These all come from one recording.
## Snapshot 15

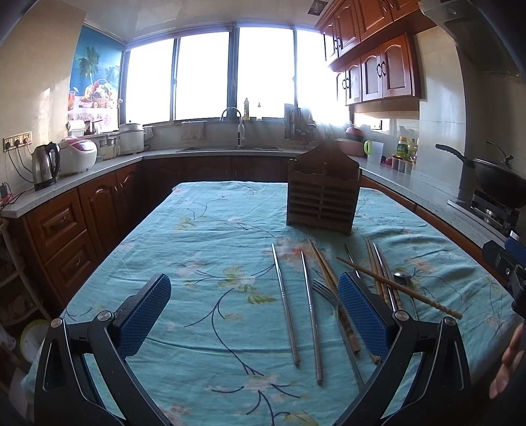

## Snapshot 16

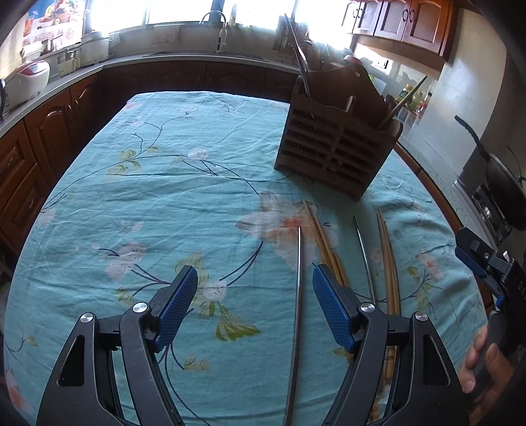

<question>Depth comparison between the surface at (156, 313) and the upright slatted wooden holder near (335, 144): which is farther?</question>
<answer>the upright slatted wooden holder near (335, 144)</answer>
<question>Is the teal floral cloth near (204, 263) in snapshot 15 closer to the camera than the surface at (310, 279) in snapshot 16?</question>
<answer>no</answer>
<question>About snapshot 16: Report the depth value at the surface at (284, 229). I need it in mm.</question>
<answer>217 millimetres</answer>
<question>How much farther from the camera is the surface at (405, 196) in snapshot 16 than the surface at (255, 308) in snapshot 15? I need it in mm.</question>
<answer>108 millimetres</answer>
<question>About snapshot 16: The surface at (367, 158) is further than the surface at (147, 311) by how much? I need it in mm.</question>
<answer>162 millimetres</answer>
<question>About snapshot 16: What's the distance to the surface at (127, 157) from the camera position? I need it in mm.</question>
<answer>247 millimetres</answer>
